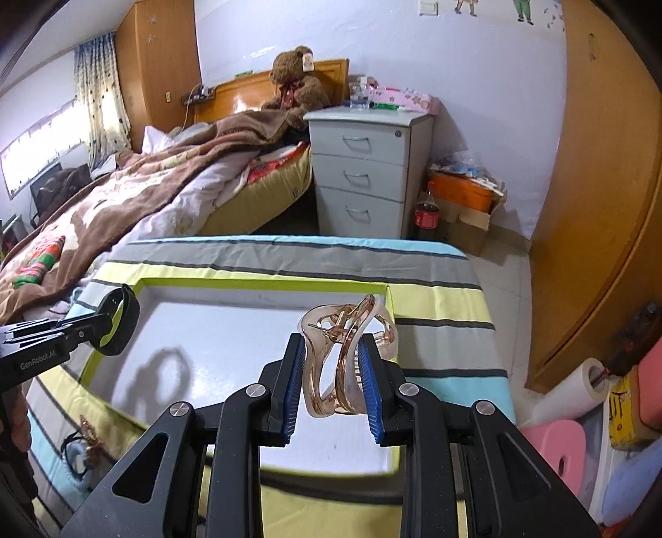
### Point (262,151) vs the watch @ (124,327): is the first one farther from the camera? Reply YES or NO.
YES

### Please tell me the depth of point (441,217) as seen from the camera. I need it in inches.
Roughly 38.5 in

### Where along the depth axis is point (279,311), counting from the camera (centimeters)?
Roughly 23.8 cm

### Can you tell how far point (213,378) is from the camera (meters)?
Roughly 0.187 m

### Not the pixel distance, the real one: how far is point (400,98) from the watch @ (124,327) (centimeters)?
Roughly 115.2 cm

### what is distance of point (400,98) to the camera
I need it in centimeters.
Roughly 84.7 cm

